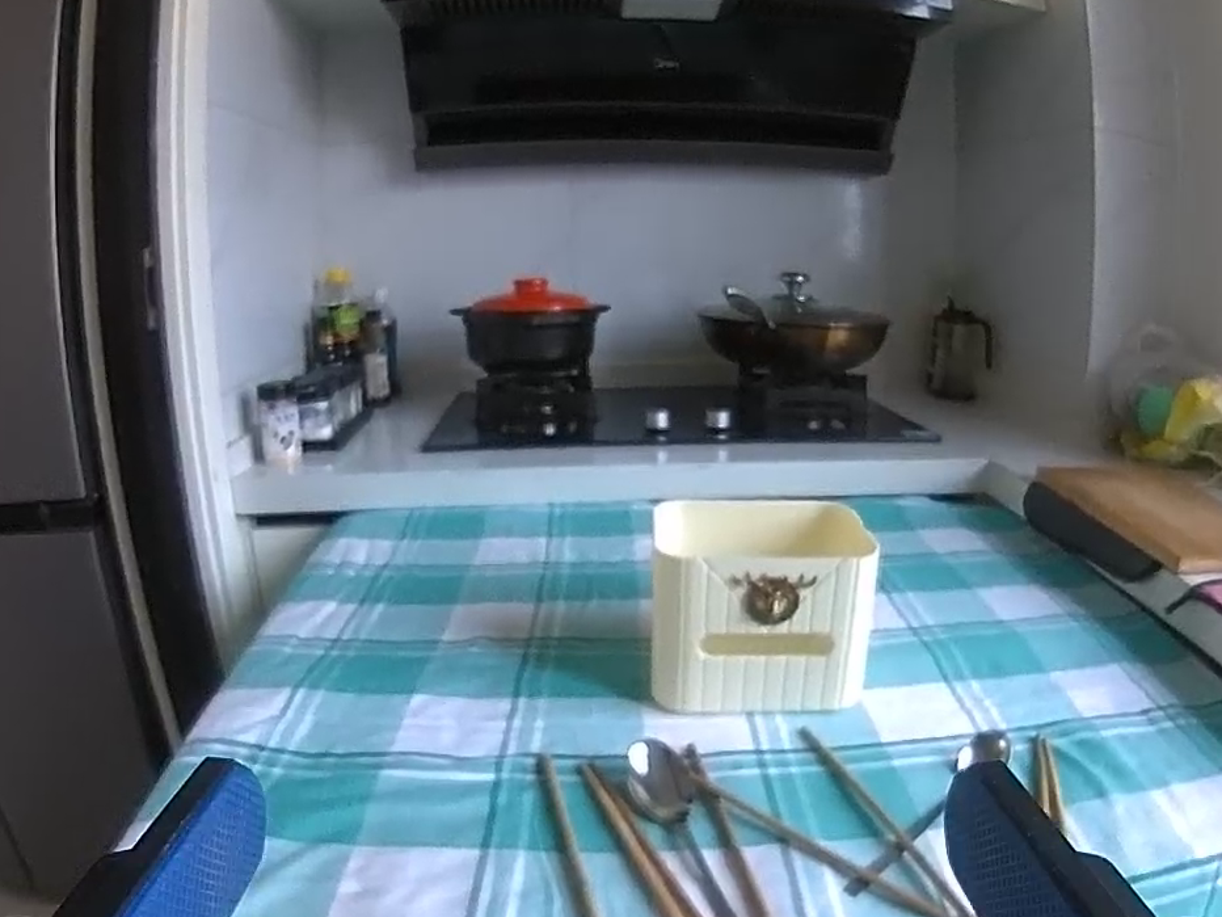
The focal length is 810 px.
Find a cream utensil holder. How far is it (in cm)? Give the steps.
Location: (765, 593)
Opposite edges: (653, 606), (872, 606)
Apparent span = 872 - 653 = 219 px
Real span ≈ 15.6 cm
Distance from the camera = focal length · real span / apparent span = 810 · 15.6 / 219 = 57.7 cm
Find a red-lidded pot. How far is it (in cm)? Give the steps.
Location: (531, 327)
Opposite edges: (464, 327), (596, 321)
Apparent span = √((596 - 464)² + (327 - 321)²) = 132 px
Real span ≈ 20.3 cm
Distance from the camera = focal length · real span / apparent span = 810 · 20.3 / 132 = 124.6 cm
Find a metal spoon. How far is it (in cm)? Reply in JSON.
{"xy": [984, 741], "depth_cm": 50.0}
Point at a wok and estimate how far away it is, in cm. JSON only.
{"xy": [787, 332], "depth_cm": 113.9}
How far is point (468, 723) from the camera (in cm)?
57.7
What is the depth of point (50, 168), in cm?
77.5
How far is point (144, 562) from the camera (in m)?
0.950
